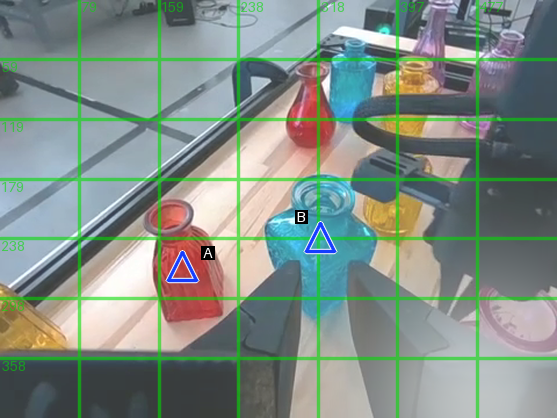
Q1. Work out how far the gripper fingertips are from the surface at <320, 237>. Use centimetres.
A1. 16.2

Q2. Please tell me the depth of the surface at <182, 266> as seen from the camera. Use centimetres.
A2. 29.7

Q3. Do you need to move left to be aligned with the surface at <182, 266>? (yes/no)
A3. yes

